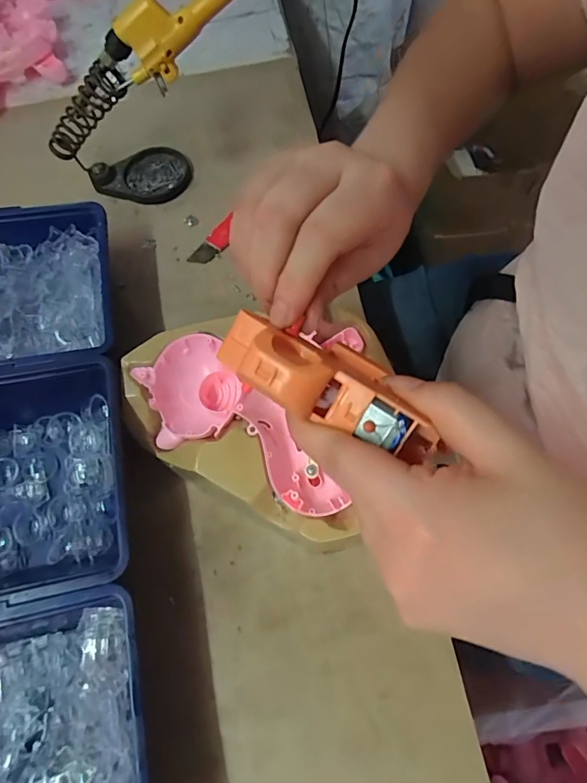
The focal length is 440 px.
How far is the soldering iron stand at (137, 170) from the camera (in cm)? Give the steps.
Endpoints: (89, 67), (184, 191)
Real span ≈ 14.0 cm
Span in the image = √((184 − 89)² + (191 − 67)²) = 156 px
Distance from the camera = focal length × real span ÷ span in the image = 440 × 14.0 ÷ 156 = 39.5 cm
